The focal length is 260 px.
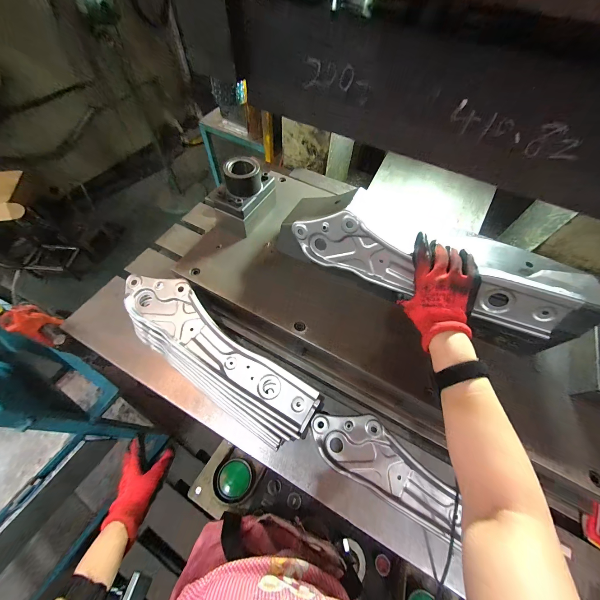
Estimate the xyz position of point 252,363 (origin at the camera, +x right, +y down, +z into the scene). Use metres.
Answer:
(-0.088, 0.117, 0.472)

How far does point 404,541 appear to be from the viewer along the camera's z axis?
1.422ft

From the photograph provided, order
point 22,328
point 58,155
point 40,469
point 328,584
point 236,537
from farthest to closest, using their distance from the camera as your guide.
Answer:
point 58,155
point 40,469
point 22,328
point 236,537
point 328,584

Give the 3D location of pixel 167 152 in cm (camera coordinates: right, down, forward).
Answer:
(-121.8, -135.5, 233.8)

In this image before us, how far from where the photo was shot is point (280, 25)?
22.3 cm

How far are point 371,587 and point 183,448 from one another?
1060 millimetres

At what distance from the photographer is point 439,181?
1.037m

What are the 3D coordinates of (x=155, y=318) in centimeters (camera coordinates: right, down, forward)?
(-29.0, 3.8, 51.2)

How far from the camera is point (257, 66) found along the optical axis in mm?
253

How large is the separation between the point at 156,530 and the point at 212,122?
1.865 meters

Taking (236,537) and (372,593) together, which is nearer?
(236,537)

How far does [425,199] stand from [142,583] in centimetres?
126.3

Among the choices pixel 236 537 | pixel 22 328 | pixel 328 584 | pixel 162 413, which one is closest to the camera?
pixel 328 584

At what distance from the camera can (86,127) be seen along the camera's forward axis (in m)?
1.958

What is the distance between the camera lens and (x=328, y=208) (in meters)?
0.503

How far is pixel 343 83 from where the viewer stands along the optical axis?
0.238 meters

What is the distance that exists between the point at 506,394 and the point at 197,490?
0.637 meters

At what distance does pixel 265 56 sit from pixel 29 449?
41.36 inches

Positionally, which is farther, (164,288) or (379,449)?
(164,288)

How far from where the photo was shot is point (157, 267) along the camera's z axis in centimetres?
73.9

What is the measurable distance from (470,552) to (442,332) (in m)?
0.229

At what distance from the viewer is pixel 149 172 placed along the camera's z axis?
2229mm

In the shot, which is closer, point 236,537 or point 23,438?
point 236,537
